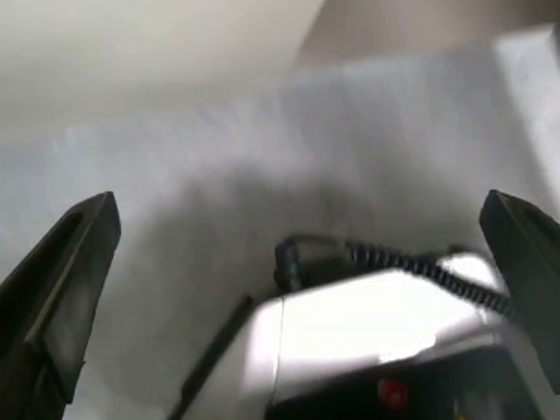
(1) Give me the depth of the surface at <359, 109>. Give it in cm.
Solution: 71.5 centimeters
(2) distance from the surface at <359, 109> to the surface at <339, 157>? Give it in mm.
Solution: 76 millimeters
